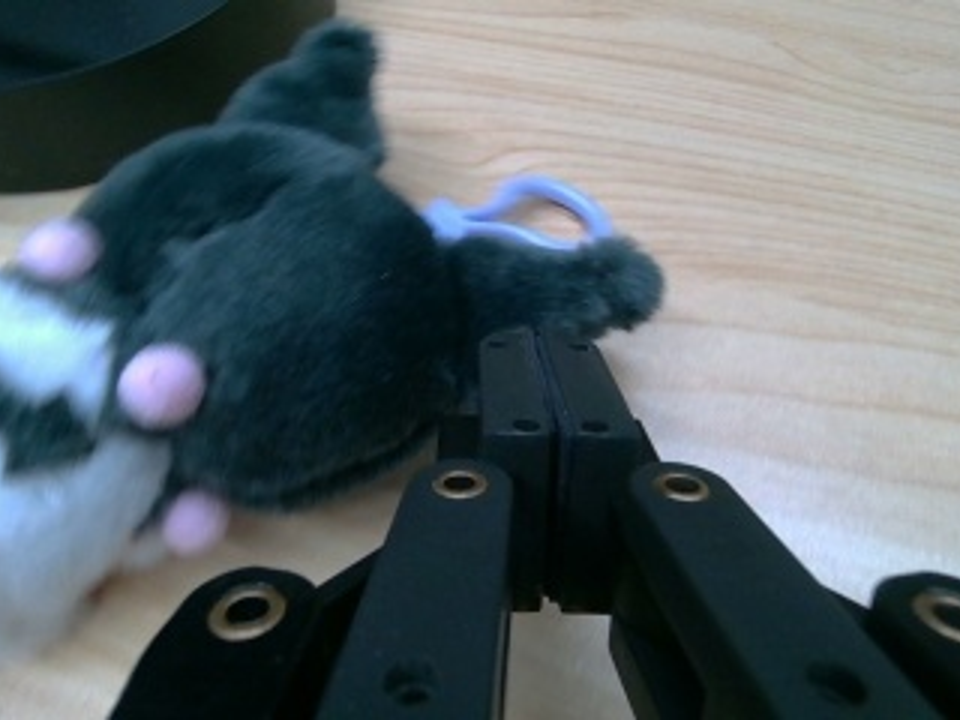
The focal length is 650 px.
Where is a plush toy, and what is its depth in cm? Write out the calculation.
Position in the image: (208, 358)
Edge pixels: (97, 187), (283, 509)
Apparent span = sqrt((283 - 97)**2 + (509 - 187)**2) = 372 px
Physical span ~ 5.1 cm
Distance = focal length * physical span / apparent span = 650 * 5.1 / 372 = 8.9 cm
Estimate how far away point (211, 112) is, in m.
0.17
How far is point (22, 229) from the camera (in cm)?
16.1
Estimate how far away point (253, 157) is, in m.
0.10
